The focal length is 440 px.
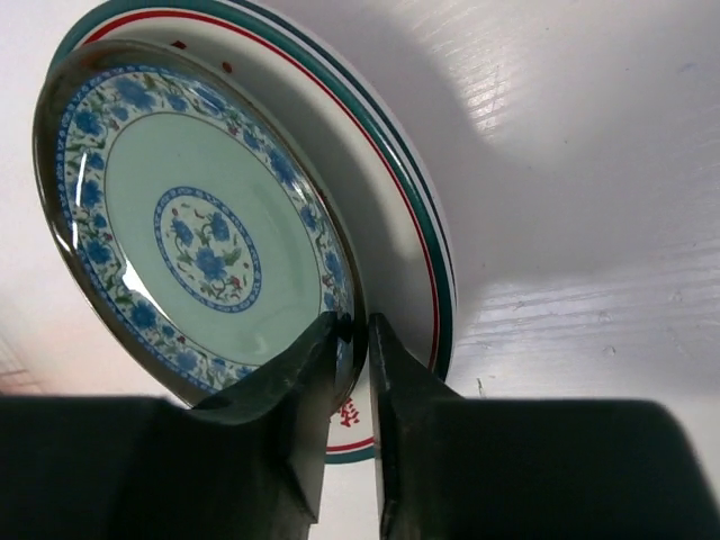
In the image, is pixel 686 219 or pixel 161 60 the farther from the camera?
pixel 161 60

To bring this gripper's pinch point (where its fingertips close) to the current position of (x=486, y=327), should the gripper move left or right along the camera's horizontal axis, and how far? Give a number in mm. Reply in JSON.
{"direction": "right", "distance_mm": 46}

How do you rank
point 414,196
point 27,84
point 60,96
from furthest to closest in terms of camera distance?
point 27,84, point 60,96, point 414,196

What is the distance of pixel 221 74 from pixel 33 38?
12.2 centimetres

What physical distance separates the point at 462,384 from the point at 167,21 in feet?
0.518

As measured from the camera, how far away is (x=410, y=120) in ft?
0.430

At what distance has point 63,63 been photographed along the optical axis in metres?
0.144

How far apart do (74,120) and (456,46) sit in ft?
0.452

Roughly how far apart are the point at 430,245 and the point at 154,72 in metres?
0.102

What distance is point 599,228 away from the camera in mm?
121

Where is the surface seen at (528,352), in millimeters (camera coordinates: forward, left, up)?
(149, -53, -29)

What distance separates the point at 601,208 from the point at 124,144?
16.2 cm

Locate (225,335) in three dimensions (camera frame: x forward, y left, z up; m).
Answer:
(0.195, 0.064, -0.031)

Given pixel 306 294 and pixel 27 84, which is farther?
pixel 27 84

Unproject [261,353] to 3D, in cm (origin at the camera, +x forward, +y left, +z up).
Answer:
(19.2, 4.7, -3.8)

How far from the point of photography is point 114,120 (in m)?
0.156

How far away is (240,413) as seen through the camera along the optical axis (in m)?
0.067

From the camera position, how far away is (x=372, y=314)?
0.144m

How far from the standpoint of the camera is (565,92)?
0.110 metres

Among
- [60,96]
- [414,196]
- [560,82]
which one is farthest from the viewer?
[60,96]

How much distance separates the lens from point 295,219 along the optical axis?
0.150m

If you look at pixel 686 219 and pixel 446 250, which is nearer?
pixel 686 219

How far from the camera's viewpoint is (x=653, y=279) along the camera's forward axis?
0.395 ft

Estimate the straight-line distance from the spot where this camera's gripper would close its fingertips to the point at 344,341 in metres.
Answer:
0.008

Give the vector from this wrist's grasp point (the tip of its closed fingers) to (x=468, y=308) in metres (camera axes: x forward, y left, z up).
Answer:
(0.002, -0.040, 0.005)

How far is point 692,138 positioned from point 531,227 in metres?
0.043

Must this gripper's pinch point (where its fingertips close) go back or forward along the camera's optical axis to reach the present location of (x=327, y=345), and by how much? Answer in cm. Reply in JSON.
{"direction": "back", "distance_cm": 3.0}
